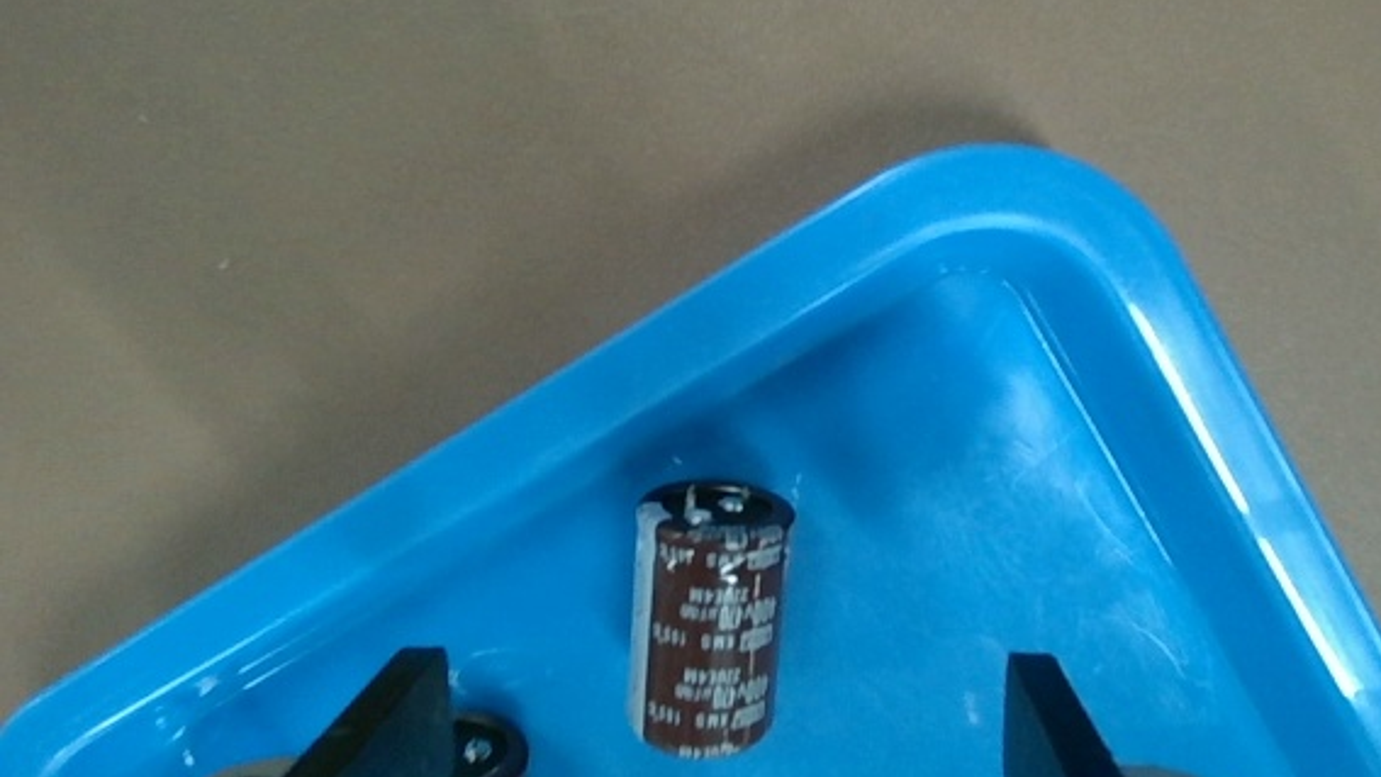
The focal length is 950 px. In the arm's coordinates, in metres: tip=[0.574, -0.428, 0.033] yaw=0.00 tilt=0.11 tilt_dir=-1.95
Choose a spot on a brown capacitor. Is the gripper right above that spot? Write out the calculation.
Brown capacitor: at (709, 610)
Spot straight below the gripper: (732, 676)
Offset right in the picture: about -0.004 m
Offset up in the picture: about 0.013 m
Picture right, in the arm's axes = (cos(yaw), sin(yaw)) = (cos(0.00), sin(0.00)) = (1.000, 0.000)
Picture up, in the arm's axes = (-sin(yaw), cos(yaw)) = (0.000, 1.000)
Move = offset right * picture right + offset up * picture up = -0.004 * (1.000, 0.000) + 0.013 * (0.000, 1.000) = (-0.004, 0.013) m
New position = tip + move = (0.574, -0.428) + (-0.004, 0.013) = (0.570, -0.415) m
Distance to move = sqrt((-0.004)^2 + 0.013^2) = 0.014 m
Lined up (within 0.02 m)? 0.014 < 0.02, so yes
